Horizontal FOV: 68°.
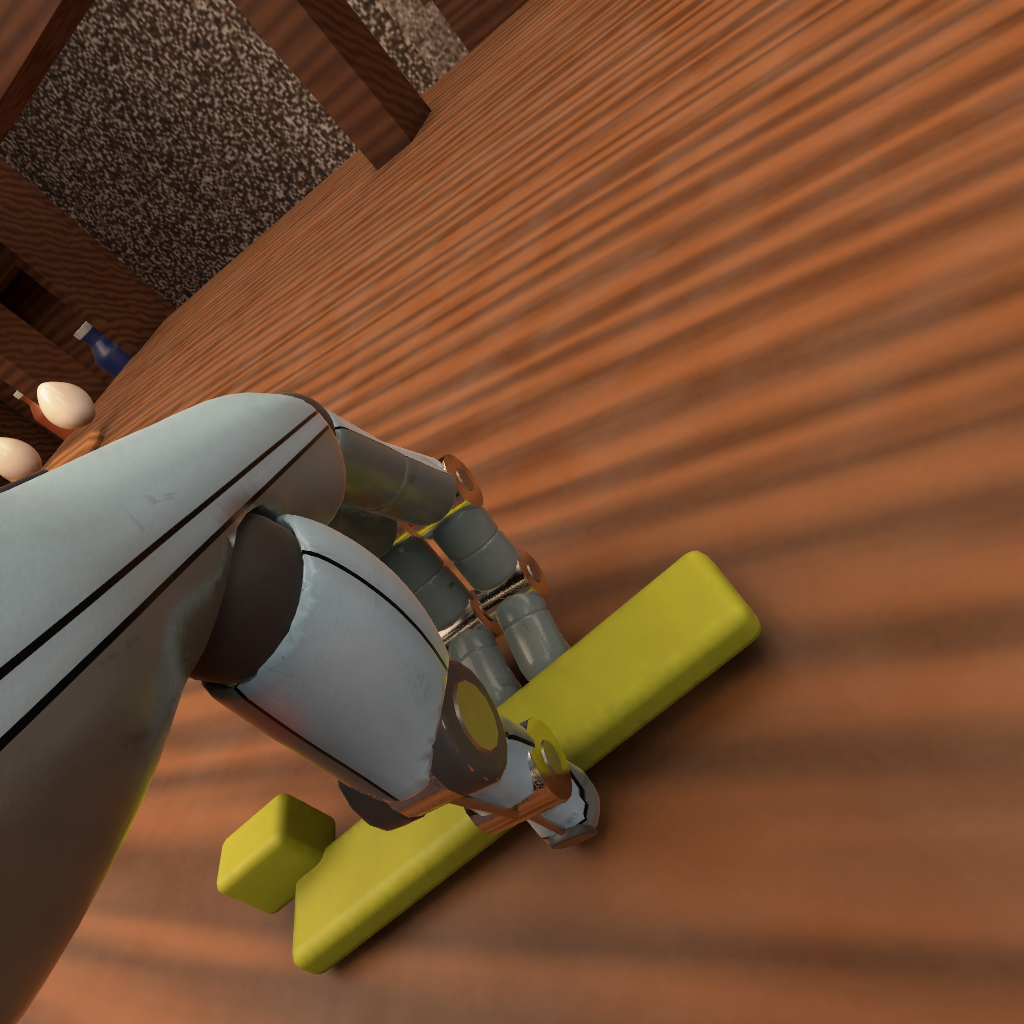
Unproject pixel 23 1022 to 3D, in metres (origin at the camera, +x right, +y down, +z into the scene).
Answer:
(-0.185, 0.193, 0.287)

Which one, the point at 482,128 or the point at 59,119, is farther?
the point at 59,119

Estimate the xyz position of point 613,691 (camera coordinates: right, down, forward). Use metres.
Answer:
(0.024, 0.042, 0.179)

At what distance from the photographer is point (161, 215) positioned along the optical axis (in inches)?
109.71

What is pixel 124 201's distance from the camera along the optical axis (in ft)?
9.094

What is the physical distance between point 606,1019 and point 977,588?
0.114 metres

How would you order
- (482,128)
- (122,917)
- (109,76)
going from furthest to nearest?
(109,76)
(482,128)
(122,917)

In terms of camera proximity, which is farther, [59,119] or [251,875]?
[59,119]

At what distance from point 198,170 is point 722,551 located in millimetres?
2919

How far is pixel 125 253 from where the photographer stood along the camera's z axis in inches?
116.27

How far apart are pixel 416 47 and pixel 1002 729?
7.617 feet

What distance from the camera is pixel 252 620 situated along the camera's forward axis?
101 millimetres

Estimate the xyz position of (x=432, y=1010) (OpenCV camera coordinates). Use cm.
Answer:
(-1.8, 11.6, 17.6)

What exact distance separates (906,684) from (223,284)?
1466 mm

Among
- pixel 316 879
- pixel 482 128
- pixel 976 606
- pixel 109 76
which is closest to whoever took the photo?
pixel 976 606

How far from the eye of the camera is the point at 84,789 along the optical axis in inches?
2.50

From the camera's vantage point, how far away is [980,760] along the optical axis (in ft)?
0.445

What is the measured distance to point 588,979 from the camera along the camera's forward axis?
0.157m

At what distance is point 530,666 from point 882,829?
91 mm

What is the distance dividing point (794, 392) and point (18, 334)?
5.641 feet

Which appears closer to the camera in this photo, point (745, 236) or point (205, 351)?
point (745, 236)

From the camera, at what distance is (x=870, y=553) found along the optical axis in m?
0.176

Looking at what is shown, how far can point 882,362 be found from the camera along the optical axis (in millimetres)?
211
